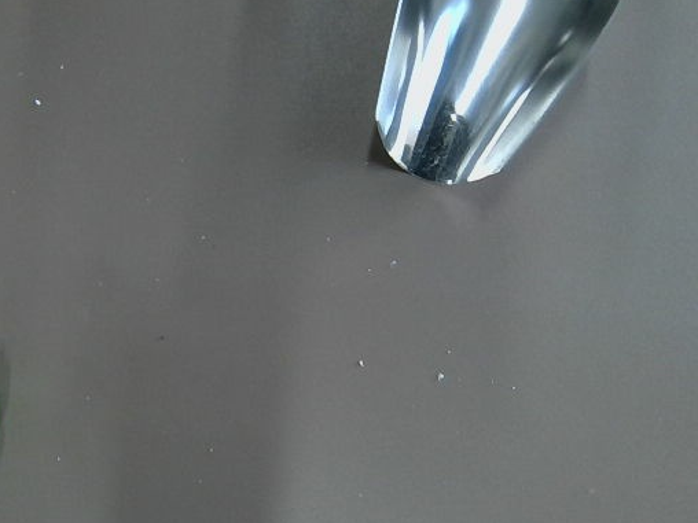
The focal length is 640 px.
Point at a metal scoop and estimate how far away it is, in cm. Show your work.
Pixel: (492, 33)
Edge pixels: (392, 39), (567, 78)
Size in pixels = sqrt((567 - 392)**2 + (78 - 39)**2) = 179 px
Real size ~ 8.7 cm
Depth = focal length * real size / size in pixels = 640 * 8.7 / 179 = 31.1 cm
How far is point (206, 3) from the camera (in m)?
0.35
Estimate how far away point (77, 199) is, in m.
0.35
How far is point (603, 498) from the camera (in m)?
0.32
